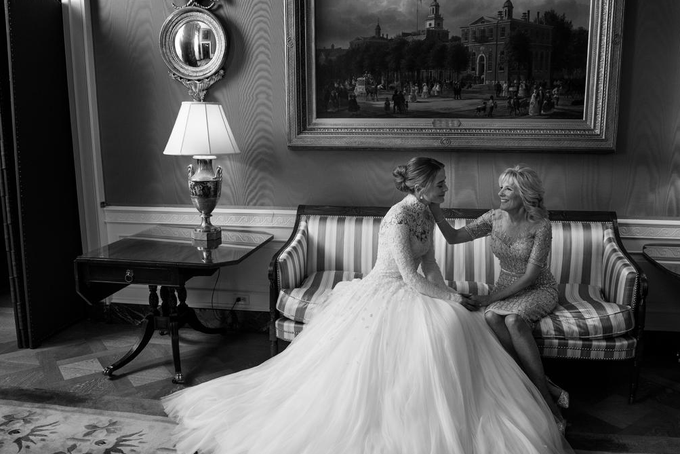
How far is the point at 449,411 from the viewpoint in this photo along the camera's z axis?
260 cm

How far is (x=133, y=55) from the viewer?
4.34 metres

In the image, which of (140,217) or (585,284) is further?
(140,217)

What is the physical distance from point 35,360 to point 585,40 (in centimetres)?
395

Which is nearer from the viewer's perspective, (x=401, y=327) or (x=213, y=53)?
(x=401, y=327)

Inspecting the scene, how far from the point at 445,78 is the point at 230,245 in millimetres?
1715

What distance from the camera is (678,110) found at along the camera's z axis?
3.76 m

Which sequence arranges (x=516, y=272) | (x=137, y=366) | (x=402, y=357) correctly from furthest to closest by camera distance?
(x=137, y=366) → (x=516, y=272) → (x=402, y=357)

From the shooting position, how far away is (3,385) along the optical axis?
3655 millimetres

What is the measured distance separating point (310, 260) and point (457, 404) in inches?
66.6

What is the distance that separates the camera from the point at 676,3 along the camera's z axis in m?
3.66

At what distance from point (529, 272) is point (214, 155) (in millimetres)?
1980

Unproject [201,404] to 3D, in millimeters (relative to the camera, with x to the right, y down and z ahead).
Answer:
(-680, 872, 3096)

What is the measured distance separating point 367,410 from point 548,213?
5.55 ft

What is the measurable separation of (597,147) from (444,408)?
209 centimetres

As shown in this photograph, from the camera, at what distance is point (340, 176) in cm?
422

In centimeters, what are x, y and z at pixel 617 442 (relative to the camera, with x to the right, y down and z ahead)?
(132, 103, 293)

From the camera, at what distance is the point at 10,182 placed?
3.99m

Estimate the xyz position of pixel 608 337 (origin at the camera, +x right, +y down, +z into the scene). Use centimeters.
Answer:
(138, 57, 317)

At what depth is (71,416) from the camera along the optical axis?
10.7ft

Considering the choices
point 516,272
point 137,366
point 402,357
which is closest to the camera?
point 402,357

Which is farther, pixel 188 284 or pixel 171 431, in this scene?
pixel 188 284

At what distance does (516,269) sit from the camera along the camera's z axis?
3.32m
